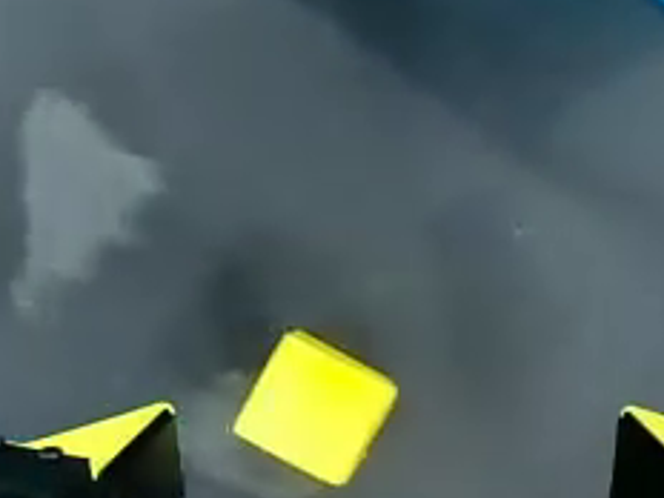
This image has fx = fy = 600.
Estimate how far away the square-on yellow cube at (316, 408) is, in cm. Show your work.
True span ≈ 3.2 cm
Edges: (261, 378), (374, 440)
Span in the image = √((374 − 261)² + (440 − 378)²) = 129 px
Distance = focal length × true span / span in the image = 600 × 3.2 / 129 = 14.9 cm
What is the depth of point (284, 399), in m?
0.142
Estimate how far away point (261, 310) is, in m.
0.175
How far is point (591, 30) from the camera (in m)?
0.203
